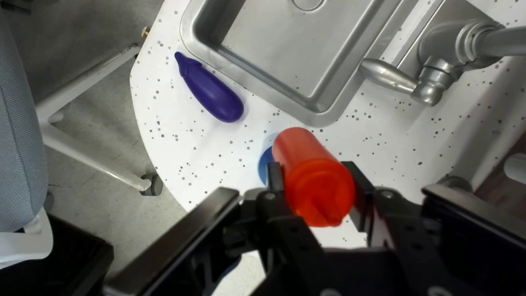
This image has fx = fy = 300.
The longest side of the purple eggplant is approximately 0.08 metres.
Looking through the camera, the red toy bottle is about 0.14 metres away.
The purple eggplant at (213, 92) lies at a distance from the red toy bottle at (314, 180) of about 0.18 metres.
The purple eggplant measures 0.03 metres across.
